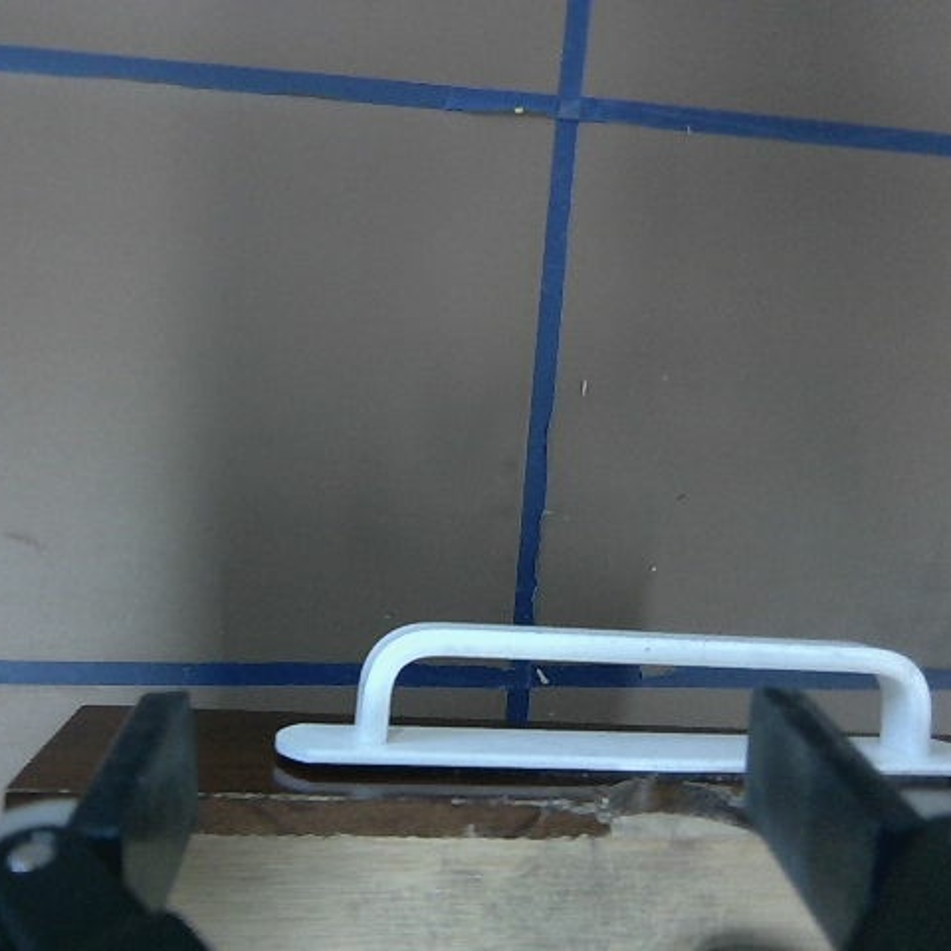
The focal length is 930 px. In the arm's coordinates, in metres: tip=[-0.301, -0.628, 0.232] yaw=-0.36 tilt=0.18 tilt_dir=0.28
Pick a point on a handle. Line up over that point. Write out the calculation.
Handle: at (496, 642)
Spot straight below the gripper: (366, 510)
Gap right in the image ≈ 0.023 m
Gap up in the image ≈ -0.016 m
Image right, in the arm's axes = (cos(yaw), sin(yaw)) = (cos(-0.36), sin(-0.36)) = (0.936, -0.352)
Image up, in the arm's axes = (-sin(yaw), cos(yaw)) = (0.352, 0.936)
Move = gap right × image right + gap up × image up = 0.023 × (0.936, -0.352) + (-0.016) × (0.352, 0.936) = (0.016, -0.023) m
Target = tip + move = (-0.301, -0.628) + (0.016, -0.023) = (-0.285, -0.651) m
Distance to move = √(0.016² + (-0.023)²) = 0.028 m
Lined up already (within 0.02 m)? 0.028 ≥ 0.02, so no
